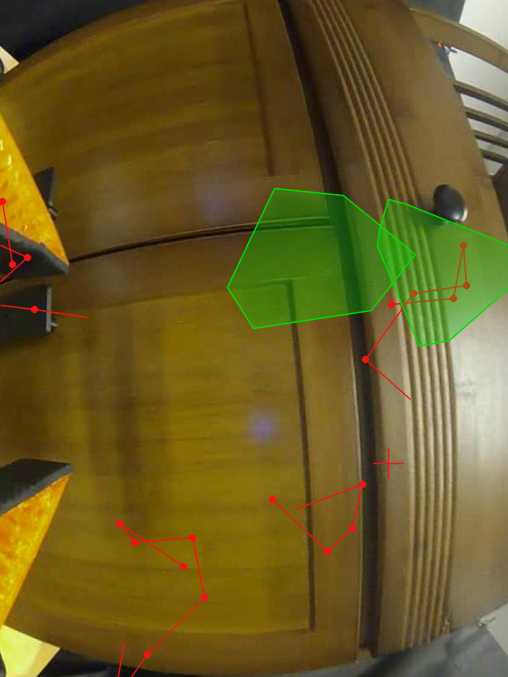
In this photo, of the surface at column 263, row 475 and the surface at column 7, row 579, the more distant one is the surface at column 263, row 475.
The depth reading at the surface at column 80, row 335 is 201 mm.
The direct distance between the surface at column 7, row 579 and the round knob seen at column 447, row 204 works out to 295 mm.
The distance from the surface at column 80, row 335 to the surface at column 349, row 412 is 173 mm.
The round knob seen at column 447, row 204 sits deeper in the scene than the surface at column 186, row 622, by 26 mm.
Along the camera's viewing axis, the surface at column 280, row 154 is 211 mm out.
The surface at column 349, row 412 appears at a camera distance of 188 mm.
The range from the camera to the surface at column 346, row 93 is 227 mm.
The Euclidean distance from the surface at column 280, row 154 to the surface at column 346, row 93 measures 89 mm.
